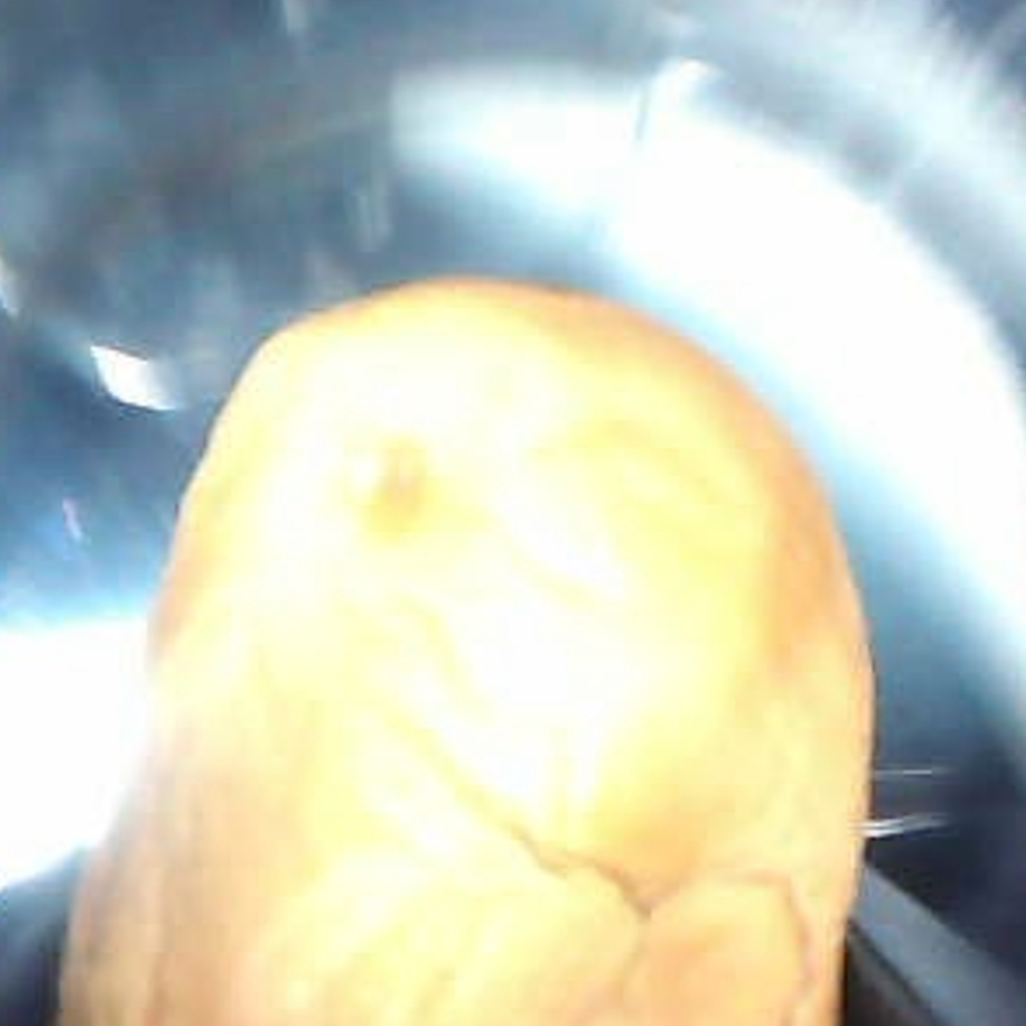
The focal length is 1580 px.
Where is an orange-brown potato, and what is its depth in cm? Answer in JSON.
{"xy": [456, 950], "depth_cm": 9.5}
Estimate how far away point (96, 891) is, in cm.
10.7
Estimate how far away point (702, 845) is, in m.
0.10
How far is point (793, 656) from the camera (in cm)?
10.3
